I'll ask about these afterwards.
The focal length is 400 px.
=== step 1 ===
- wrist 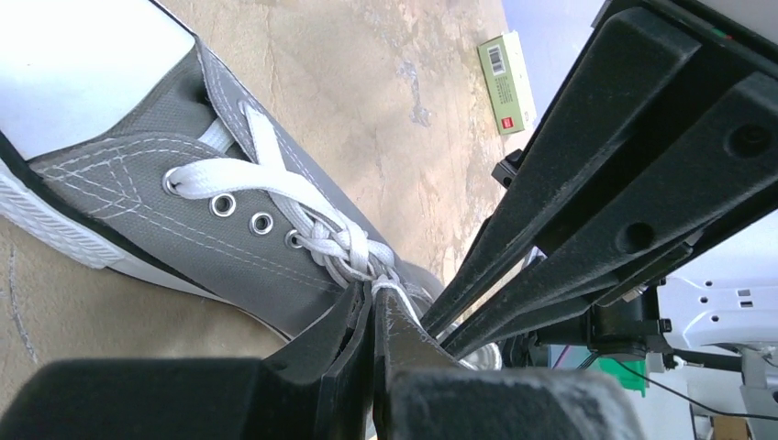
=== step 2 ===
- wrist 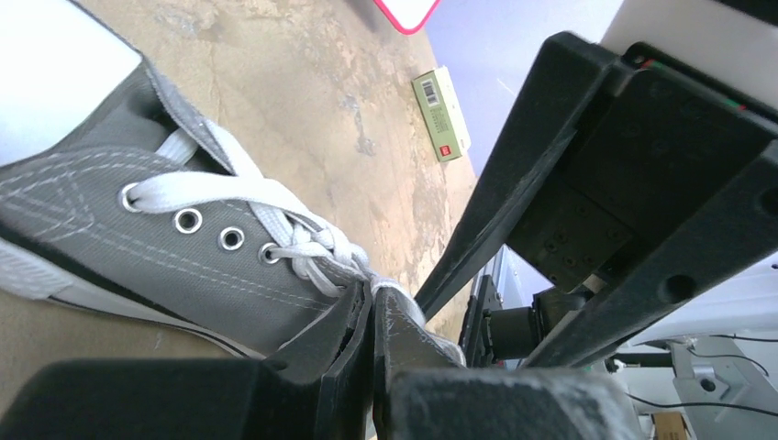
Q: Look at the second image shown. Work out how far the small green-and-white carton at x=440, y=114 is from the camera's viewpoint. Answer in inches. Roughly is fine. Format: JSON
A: {"result_in": 20}
